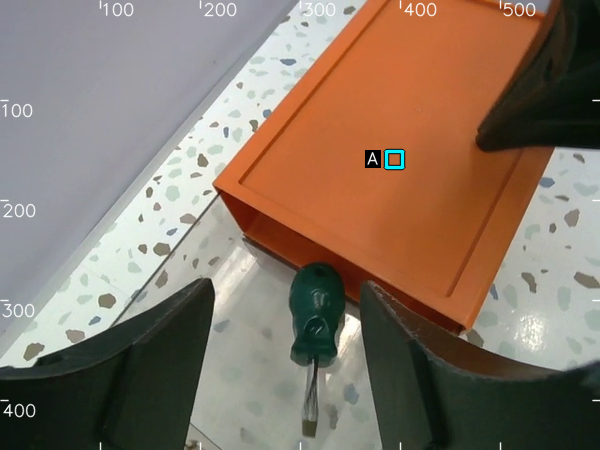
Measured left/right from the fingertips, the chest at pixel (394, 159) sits 0.062 meters to the right.
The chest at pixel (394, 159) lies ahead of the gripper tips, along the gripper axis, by 0.095 meters.
